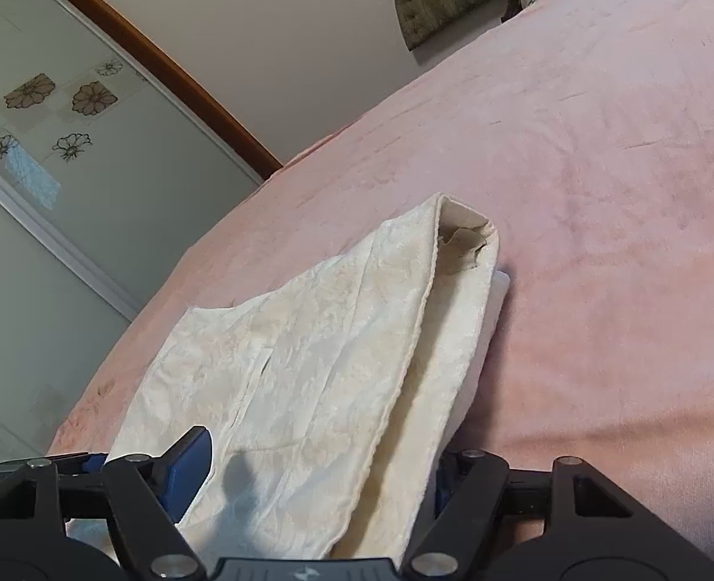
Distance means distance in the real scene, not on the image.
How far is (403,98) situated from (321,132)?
3.595ft

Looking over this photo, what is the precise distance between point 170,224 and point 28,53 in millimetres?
870

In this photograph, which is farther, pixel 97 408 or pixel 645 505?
pixel 97 408

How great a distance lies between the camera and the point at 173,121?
1.455 m

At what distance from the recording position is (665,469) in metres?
0.073

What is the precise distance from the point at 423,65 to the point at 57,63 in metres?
1.248

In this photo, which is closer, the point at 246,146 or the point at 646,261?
the point at 646,261

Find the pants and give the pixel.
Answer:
(310, 361)

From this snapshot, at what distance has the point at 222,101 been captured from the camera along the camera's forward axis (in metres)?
1.541

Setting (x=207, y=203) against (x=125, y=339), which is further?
(x=207, y=203)

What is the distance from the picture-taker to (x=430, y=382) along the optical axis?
0.115 metres

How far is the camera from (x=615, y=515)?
6.7 cm

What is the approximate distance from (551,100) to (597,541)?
9.74 inches

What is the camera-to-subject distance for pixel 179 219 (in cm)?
135.7

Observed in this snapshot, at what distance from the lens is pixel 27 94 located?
1.046 m

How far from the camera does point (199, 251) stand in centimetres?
76.7

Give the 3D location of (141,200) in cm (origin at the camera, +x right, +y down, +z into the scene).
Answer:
(-67.3, -30.0, 127.2)

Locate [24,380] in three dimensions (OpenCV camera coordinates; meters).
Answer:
(-0.798, 0.202, 0.837)
